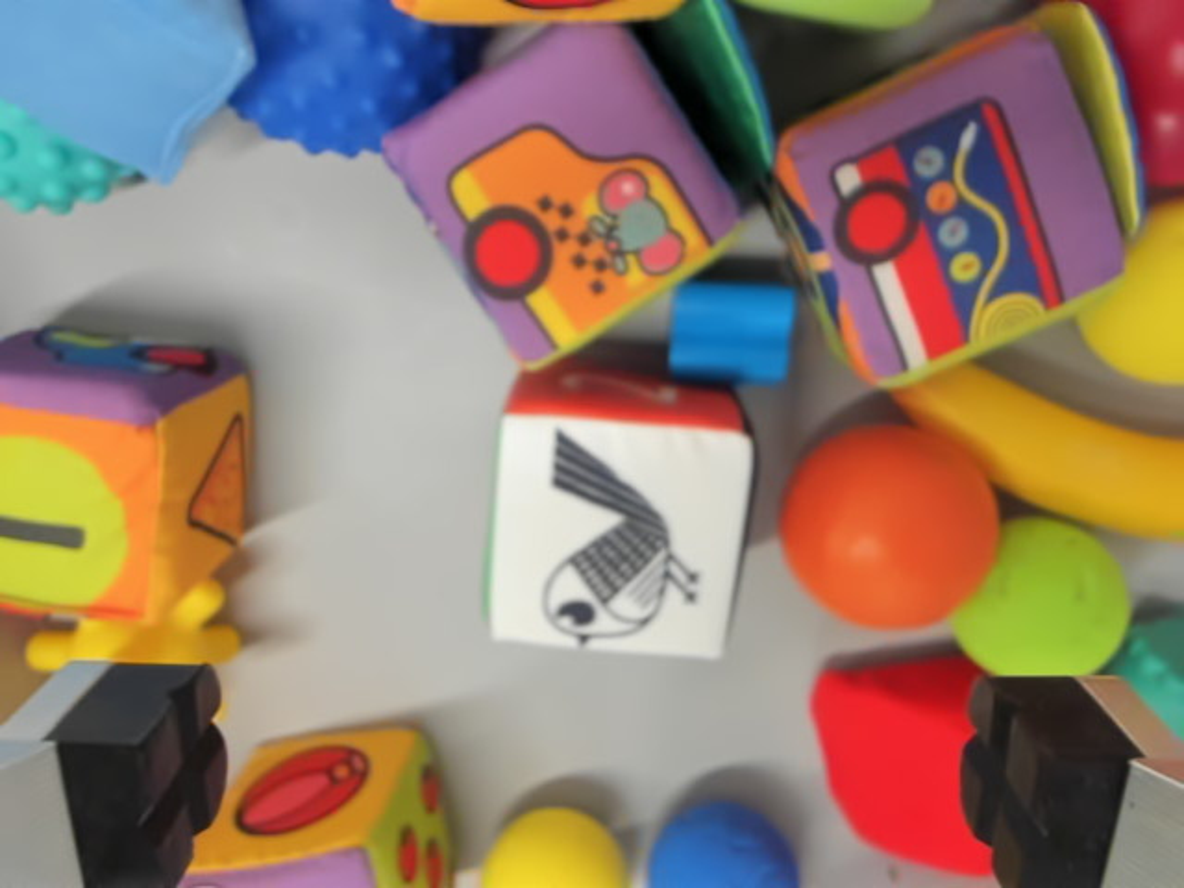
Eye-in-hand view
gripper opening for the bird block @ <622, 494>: 7.7 centimeters
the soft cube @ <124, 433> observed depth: 29.1 centimeters
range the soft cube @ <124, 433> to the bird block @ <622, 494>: 15.4 centimeters
